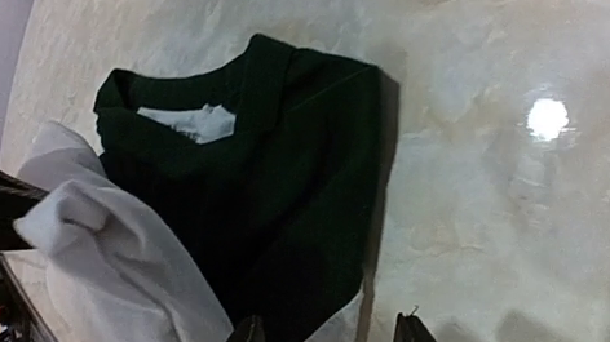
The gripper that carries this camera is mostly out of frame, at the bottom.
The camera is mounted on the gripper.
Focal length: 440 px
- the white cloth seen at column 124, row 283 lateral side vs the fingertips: left
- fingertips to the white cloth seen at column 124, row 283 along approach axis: 23 mm
